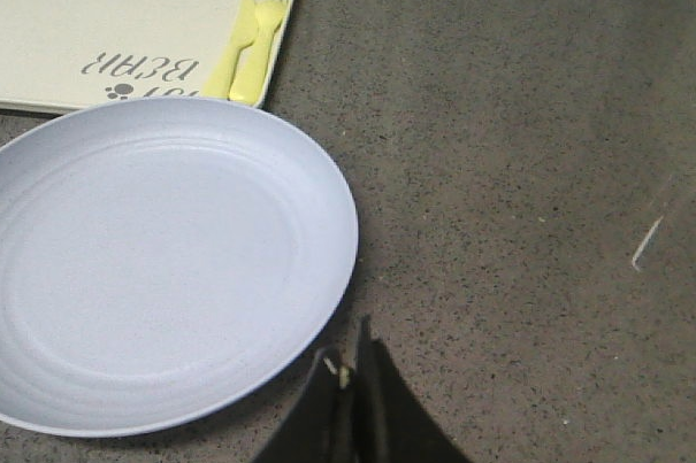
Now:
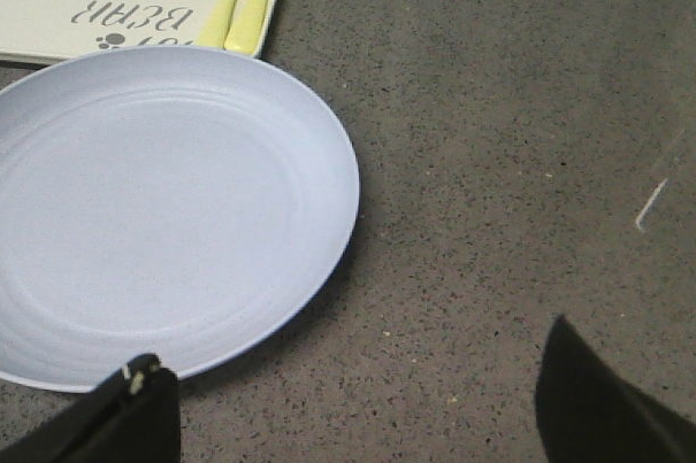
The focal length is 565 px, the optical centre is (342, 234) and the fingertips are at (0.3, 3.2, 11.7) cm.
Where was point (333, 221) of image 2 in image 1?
[332, 265]
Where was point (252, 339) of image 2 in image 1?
[252, 384]
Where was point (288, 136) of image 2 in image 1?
[289, 182]
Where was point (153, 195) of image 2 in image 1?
[157, 241]
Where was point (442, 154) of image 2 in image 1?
[438, 199]
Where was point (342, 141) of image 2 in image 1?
[341, 188]
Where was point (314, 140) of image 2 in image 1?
[314, 186]
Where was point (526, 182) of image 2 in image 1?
[519, 226]
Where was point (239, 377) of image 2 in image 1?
[240, 421]
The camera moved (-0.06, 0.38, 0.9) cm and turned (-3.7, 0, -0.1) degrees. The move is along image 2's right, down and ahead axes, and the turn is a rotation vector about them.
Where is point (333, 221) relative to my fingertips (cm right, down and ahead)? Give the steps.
In image 1: (332, 265)
Lens distortion: small
With the camera's turn undone = (332, 265) rotated by (3.7, 0, 0.1) degrees = (332, 228)
Disparity in y = 228 - 221 = 7 px, too small to triangulate
Depth by eye ≈ 29.8 cm
Right of the camera = (x - centre x) · depth / focal length = (333 - 342) · 29.8 / 565 = -0.5 cm
Down from the camera = (y - centre y) · depth / focal length = (221 - 234) · 29.8 / 565 = -0.7 cm
Offset = (right, down, depth) - fingertips = (-0.5, -0.7, 29.8) - (0.3, 3.2, 11.7) = (-0.8, -3.9, 18.1) cm
Between the fingers? no
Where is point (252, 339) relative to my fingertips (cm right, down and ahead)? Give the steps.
In image 1: (252, 384)
Lens distortion: small
With the camera's turn undone = (252, 384) rotated by (3.7, 0, 0.1) degrees = (253, 345)
Disparity in y = 345 - 339 = 6 px, too small to triangulate
Depth by eye ≈ 24.3 cm
Right of the camera = (x - centre x) · depth / focal length = (252 - 342) · 24.3 / 565 = -3.9 cm
Down from the camera = (y - centre y) · depth / focal length = (339 - 234) · 24.3 / 565 = 4.5 cm
Offset = (right, down, depth) - fingertips = (-3.9, 4.5, 24.3) - (0.3, 3.2, 11.7) = (-4.2, 1.3, 12.6) cm
Between the fingers? no
